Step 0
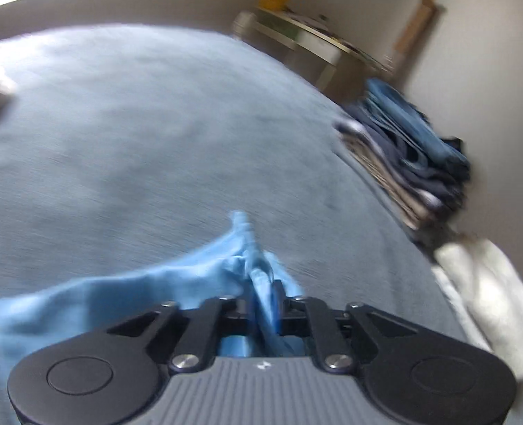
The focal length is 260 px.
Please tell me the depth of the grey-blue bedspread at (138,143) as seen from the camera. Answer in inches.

10 inches.

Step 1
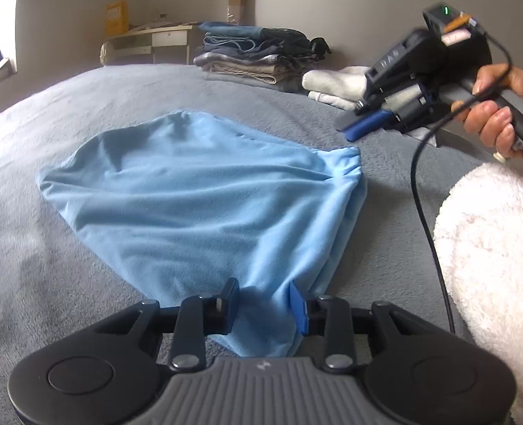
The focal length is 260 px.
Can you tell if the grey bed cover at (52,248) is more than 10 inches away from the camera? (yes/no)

No.

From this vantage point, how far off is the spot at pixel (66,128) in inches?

13 inches.

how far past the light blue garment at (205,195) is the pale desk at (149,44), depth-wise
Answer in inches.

45 inches.

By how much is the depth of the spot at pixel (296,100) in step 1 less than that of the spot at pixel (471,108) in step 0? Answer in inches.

22 inches.

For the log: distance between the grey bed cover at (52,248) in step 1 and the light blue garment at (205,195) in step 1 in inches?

5 inches.

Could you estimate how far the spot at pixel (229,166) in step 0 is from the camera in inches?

11 inches.

